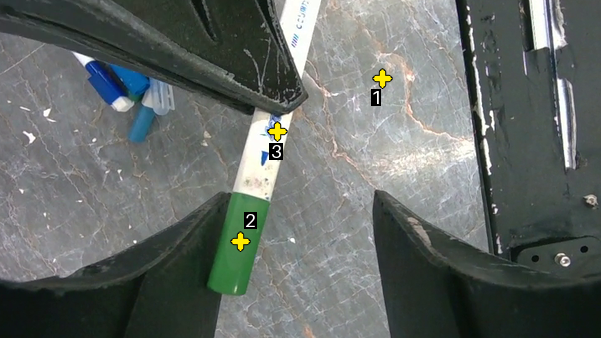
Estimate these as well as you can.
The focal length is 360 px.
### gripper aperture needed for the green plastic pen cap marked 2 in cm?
1.2

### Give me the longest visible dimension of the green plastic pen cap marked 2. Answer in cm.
3.0

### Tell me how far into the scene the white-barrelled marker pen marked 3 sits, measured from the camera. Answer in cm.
12.1

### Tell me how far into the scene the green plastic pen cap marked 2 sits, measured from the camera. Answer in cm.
11.1

